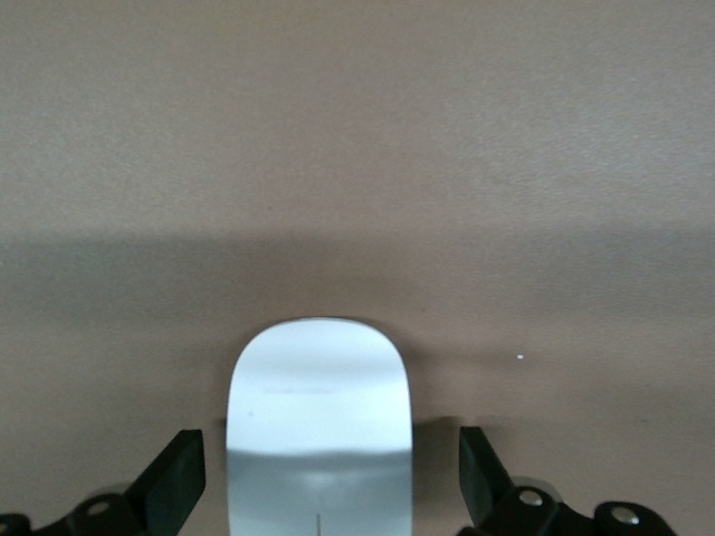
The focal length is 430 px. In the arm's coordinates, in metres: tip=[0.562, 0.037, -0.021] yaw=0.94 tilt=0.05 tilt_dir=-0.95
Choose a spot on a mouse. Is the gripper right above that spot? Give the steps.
Mouse: at (321, 436)
Where the gripper would land: (333, 436)
Gap right in the picture ≈ -0.001 m
Gap up in the picture ≈ 0.017 m
Picture right, in the arm's axes = (cos(yaw), sin(yaw)) = (cos(0.94), sin(0.94)) = (0.590, 0.808)
Picture up, in the arm's axes = (-sin(yaw), cos(yaw)) = (-0.808, 0.590)
Move = gap right × picture right + gap up × picture up = -0.001 × (0.590, 0.808) + 0.017 × (-0.808, 0.590) = (-0.014, 0.009) m
Goal = tip + move = (0.562, 0.037) + (-0.014, 0.009) = (0.548, 0.046) m
Distance to move = √((-0.014)² + 0.009²) = 0.017 m
Lined up (within 0.02 m)? 0.017 < 0.02, so yes
